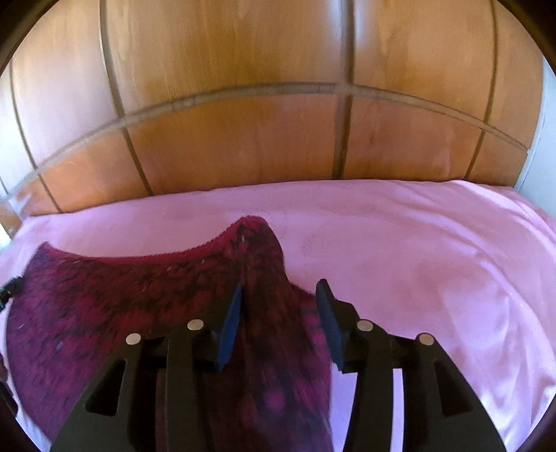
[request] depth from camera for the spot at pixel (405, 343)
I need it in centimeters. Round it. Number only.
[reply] 7
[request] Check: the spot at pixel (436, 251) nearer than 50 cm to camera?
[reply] yep
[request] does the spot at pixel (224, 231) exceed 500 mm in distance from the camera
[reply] nope
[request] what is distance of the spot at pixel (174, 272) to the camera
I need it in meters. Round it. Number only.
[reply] 0.21
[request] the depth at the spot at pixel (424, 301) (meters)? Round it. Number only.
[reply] 0.19
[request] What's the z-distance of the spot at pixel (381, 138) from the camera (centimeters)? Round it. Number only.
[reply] 34
